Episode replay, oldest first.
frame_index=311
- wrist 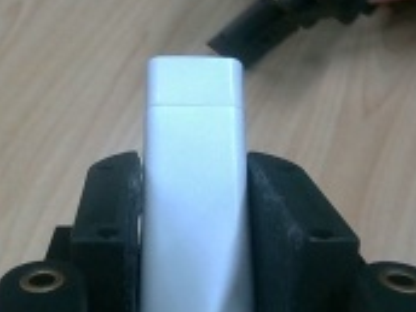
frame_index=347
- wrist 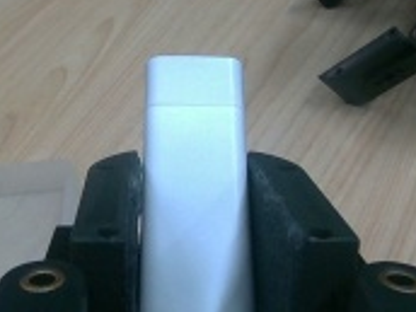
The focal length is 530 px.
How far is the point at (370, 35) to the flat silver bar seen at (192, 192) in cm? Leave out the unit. 23
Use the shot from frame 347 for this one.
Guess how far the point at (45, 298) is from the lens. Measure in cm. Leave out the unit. 7
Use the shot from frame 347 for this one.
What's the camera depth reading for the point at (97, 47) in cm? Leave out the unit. 31
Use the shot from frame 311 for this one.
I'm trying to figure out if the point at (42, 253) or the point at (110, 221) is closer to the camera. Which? point at (110, 221)
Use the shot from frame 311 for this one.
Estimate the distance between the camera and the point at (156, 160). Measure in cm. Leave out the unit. 10
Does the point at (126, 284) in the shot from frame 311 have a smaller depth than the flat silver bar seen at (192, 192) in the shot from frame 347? Yes.
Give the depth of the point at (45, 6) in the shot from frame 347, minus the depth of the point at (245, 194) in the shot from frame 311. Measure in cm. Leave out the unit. 24
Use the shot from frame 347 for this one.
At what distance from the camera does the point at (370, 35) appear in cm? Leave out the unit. 30
